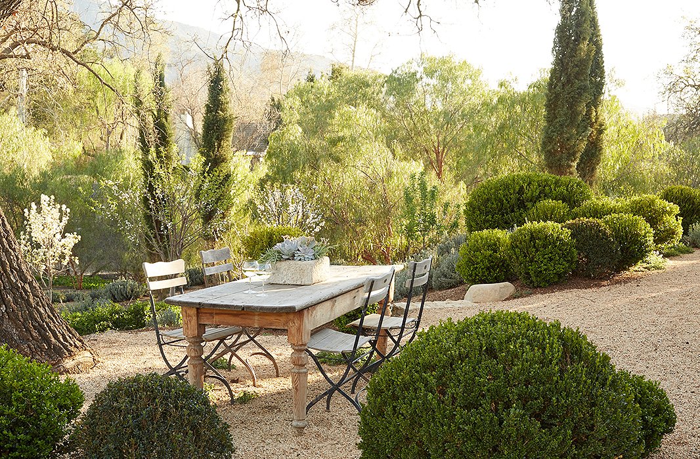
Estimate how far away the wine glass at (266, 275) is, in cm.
408.2
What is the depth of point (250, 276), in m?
4.078
